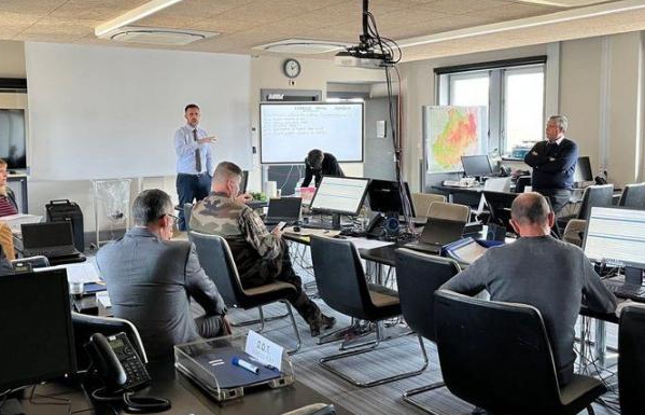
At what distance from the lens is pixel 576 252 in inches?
112

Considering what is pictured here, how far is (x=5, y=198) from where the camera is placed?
19.0ft

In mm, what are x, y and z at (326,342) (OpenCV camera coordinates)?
(30, 949, 4860)

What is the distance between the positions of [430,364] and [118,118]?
5728 mm

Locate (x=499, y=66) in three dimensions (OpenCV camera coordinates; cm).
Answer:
(245, -196, 967)

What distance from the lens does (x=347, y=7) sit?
18.1 ft

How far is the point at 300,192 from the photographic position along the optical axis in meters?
6.88

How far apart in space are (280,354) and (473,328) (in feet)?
3.10

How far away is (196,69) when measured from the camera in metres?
9.07

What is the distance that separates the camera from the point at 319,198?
593cm

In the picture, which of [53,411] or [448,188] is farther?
[448,188]

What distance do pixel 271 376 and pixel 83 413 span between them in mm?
547

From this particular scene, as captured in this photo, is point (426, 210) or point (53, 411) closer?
point (53, 411)

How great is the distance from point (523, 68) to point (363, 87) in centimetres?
294

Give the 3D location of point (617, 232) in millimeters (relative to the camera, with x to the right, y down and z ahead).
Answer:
(1489, 125, 3512)

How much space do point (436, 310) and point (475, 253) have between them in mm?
1287

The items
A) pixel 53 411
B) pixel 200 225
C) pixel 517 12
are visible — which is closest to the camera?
pixel 53 411

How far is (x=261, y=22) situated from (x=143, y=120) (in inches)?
122

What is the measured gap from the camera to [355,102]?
9.88m

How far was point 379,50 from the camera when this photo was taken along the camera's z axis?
5.07 meters

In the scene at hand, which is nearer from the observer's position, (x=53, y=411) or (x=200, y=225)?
(x=53, y=411)

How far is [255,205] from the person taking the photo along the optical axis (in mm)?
6885

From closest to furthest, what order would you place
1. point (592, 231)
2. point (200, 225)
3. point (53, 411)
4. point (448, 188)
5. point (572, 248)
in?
point (53, 411) < point (572, 248) < point (592, 231) < point (200, 225) < point (448, 188)
